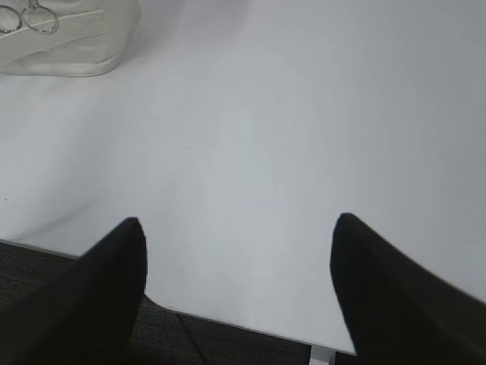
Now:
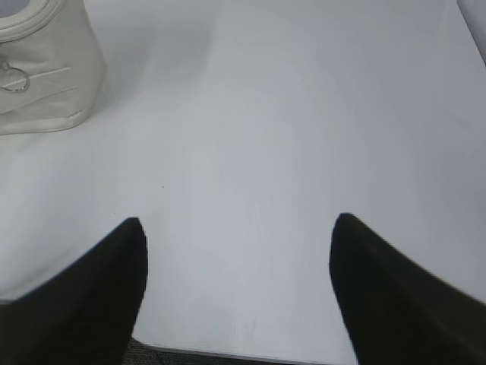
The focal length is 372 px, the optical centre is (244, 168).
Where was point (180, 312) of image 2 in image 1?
[195, 278]
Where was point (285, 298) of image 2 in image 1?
[303, 278]
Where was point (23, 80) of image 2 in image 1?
[52, 20]
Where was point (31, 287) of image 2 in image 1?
[52, 236]
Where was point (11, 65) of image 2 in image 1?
[40, 3]
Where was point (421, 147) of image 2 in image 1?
[471, 132]
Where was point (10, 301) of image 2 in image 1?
[30, 247]
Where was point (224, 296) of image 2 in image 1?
[240, 268]
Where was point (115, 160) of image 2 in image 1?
[142, 114]
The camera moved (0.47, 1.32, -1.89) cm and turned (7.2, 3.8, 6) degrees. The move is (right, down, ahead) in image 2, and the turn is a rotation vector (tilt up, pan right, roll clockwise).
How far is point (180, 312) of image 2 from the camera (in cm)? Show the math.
Match in image 1: (195, 278)
Lens distortion: small
Without the rotation = (195, 278) rotated by (-7.2, -3.8, -6) degrees = (182, 339)
Disparity in y = 339 - 312 = 27 px
Pixels from centre = 339 - 168 = 171 px
Depth = (focal length * move down - pixels from centre * move ahead) / disparity = (372 * 1.32 - 171 * (-1.89)) / 27 = (491.04 - (-323.19)) / 27 = 814.23 / 27 = 30.2 cm
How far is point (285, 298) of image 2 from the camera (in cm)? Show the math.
Match in image 1: (303, 278)
Lens distortion: small
Without the rotation = (303, 278) rotated by (-7.2, -3.8, -6) degrees = (294, 324)
Disparity in y = 324 - 298 = 26 px
Pixels from centre = 324 - 168 = 156 px
Depth = (focal length * move down - pixels from centre * move ahead) / disparity = (372 * 1.32 - 156 * (-1.89)) / 26 = (491.04 - (-294.84)) / 26 = 785.88 / 26 = 30.2 cm
